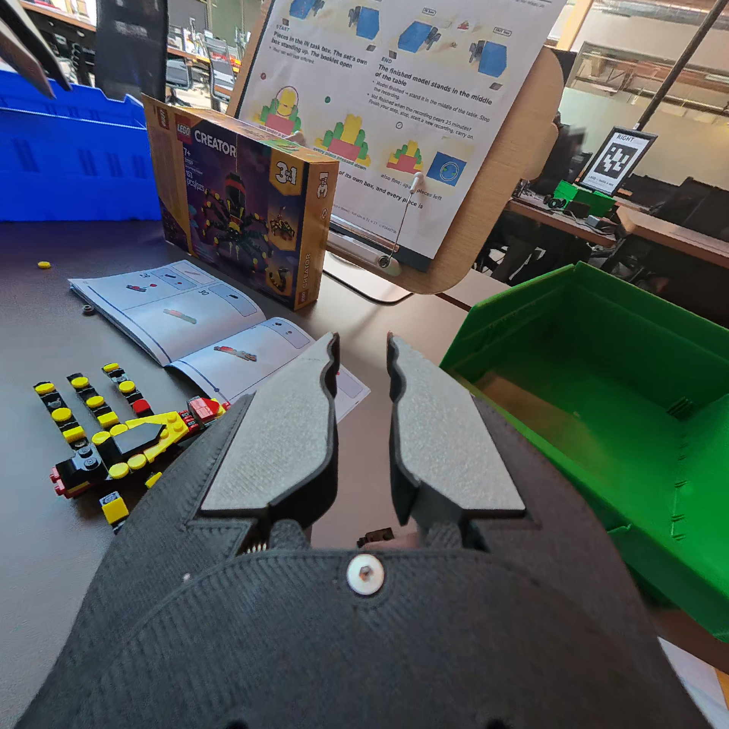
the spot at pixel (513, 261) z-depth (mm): 1935
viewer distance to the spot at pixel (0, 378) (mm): 196
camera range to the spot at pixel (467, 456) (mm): 75
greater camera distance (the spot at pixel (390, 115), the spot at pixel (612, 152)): spot at pixel (612, 152)
